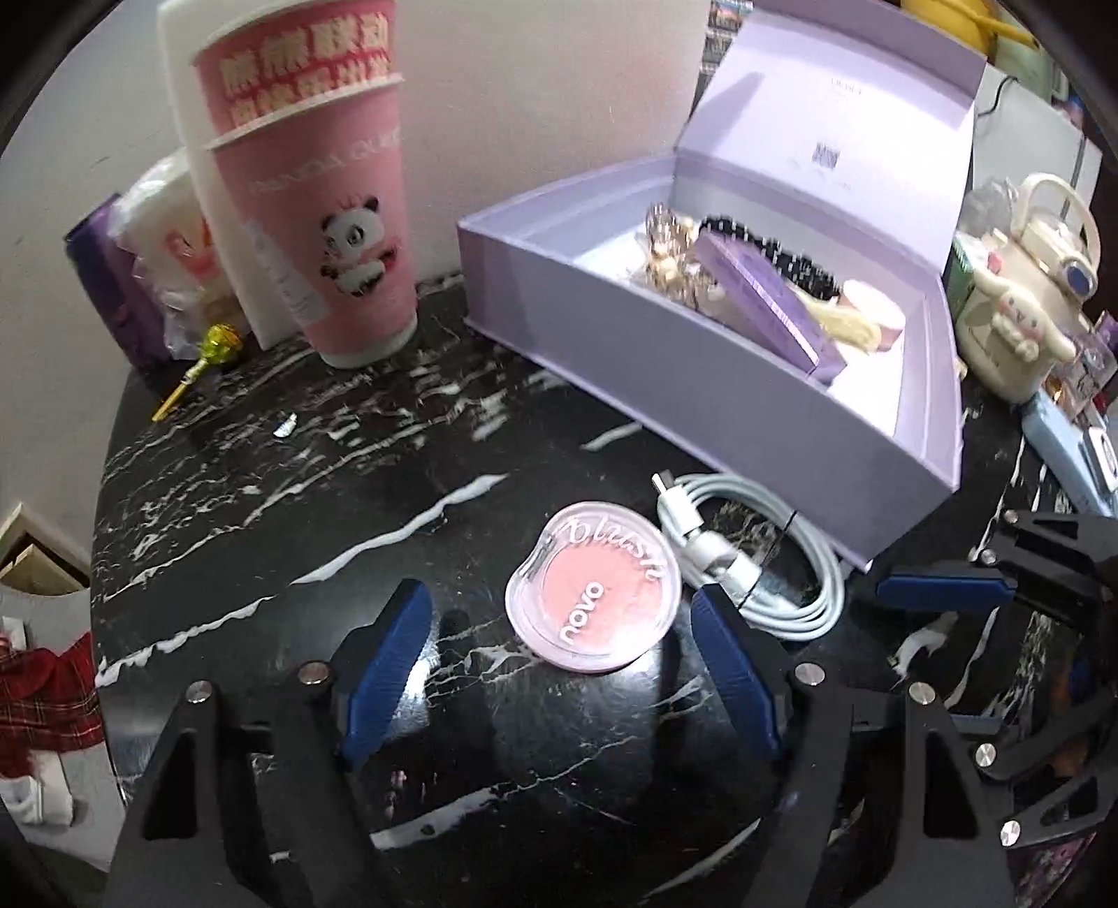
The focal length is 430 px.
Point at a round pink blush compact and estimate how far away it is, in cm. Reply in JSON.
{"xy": [592, 600], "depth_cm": 12.6}
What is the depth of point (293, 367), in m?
0.201
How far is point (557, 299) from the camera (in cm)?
16.1
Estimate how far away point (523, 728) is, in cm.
11.3
